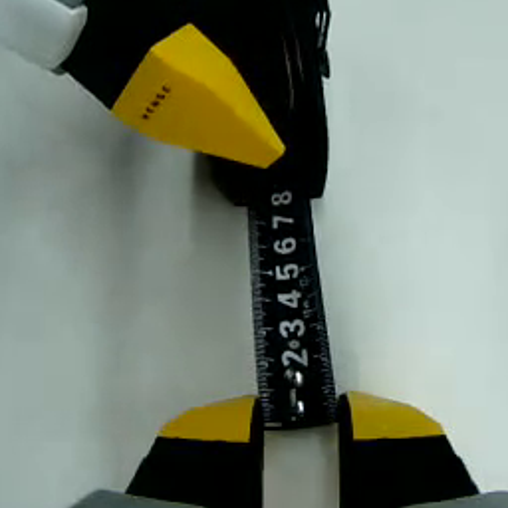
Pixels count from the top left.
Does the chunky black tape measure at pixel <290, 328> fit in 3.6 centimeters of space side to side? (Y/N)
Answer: Y.
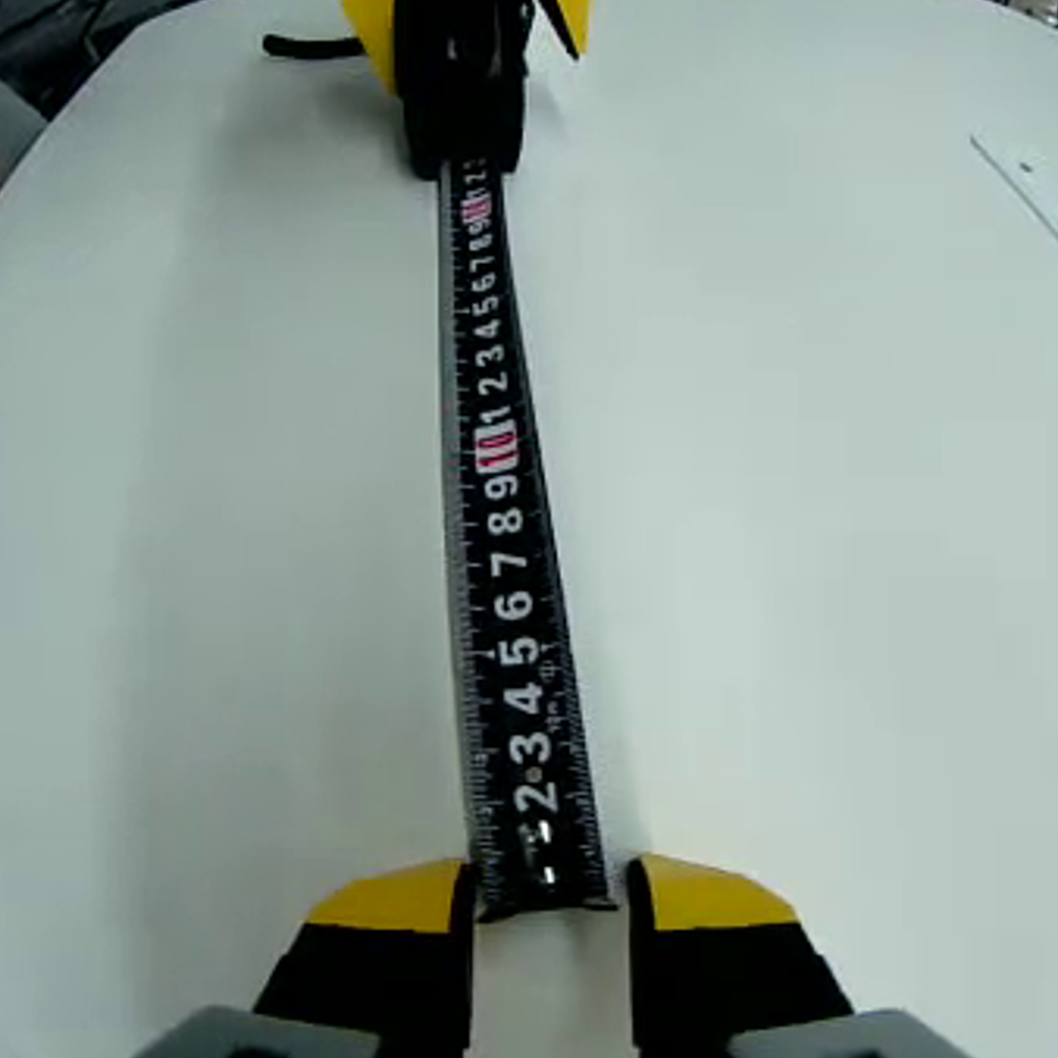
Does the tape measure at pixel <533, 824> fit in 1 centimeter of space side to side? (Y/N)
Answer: N.
